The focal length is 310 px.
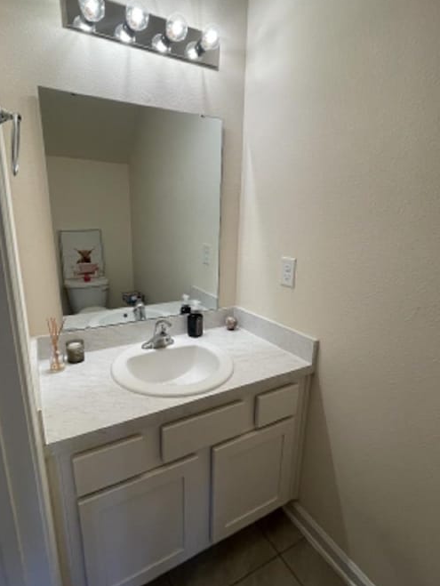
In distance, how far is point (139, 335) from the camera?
1346 millimetres

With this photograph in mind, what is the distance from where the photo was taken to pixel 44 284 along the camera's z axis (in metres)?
1.14

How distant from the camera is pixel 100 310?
1299 millimetres

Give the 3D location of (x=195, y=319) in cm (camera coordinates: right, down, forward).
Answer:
(-12, 12, 141)

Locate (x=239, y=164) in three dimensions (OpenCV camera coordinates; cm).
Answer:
(8, -59, 147)

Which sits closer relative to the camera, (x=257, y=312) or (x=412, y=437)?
(x=412, y=437)

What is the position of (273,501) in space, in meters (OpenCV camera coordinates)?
(0.21, 0.86, 1.28)

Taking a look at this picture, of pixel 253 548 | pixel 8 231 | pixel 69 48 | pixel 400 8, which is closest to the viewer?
pixel 8 231

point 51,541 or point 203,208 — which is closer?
point 51,541

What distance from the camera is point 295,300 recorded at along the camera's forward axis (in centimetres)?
128

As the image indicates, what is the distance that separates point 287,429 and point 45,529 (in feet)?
2.86

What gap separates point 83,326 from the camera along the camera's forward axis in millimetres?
1241

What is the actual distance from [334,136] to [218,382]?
0.89 metres

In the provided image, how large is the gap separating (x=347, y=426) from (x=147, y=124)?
53.9 inches

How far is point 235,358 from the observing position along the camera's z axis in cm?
124

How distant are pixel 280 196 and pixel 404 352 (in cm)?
71

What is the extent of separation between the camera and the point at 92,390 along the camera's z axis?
38.4 inches

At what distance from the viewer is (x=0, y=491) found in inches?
20.9

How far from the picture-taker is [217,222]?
147 cm

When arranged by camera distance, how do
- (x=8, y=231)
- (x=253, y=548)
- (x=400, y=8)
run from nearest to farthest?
(x=8, y=231)
(x=400, y=8)
(x=253, y=548)

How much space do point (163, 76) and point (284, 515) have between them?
194 centimetres

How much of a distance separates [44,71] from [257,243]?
3.25 feet

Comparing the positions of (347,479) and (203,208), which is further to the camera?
(203,208)
